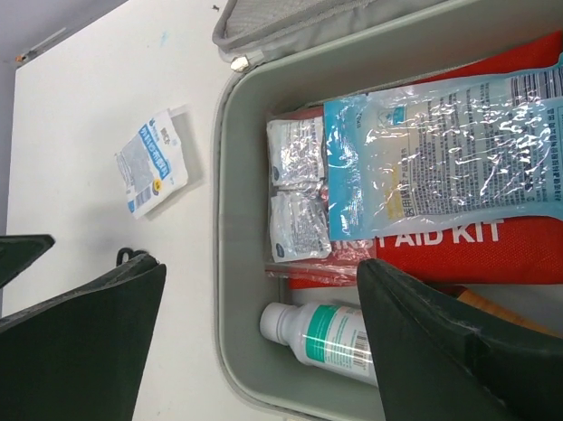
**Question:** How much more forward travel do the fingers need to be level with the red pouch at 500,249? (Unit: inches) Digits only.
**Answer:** 1.7

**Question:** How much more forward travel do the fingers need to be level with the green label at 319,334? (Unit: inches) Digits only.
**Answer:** 0.8

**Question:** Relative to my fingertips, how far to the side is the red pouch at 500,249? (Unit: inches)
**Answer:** right 5.2

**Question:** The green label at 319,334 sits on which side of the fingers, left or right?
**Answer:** right

